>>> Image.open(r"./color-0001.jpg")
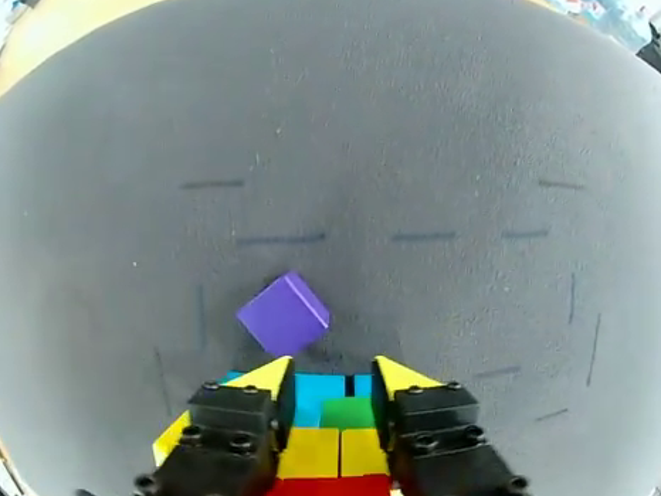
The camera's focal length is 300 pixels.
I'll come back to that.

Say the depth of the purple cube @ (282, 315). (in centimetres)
12.5
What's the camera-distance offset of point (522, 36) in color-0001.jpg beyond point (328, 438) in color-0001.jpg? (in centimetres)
5.9
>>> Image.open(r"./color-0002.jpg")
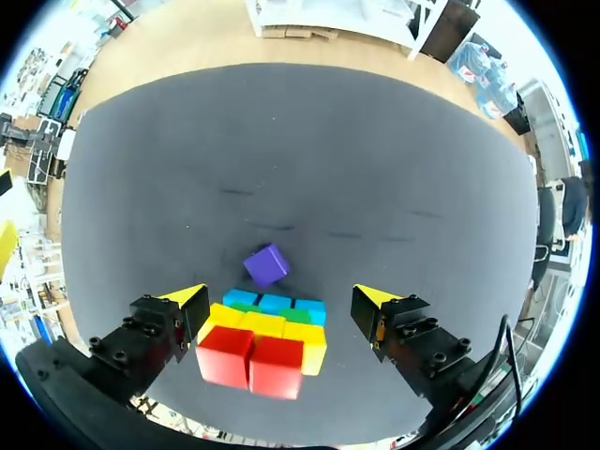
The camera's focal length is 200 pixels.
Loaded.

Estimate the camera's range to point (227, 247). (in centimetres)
20.7
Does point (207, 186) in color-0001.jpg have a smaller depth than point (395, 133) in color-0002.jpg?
yep
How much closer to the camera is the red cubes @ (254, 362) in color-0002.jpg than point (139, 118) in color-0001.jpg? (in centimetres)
7.8
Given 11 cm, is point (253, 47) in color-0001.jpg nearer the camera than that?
nope
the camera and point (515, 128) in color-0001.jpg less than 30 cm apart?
yep
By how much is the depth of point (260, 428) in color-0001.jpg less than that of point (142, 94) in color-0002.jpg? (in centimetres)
16.2
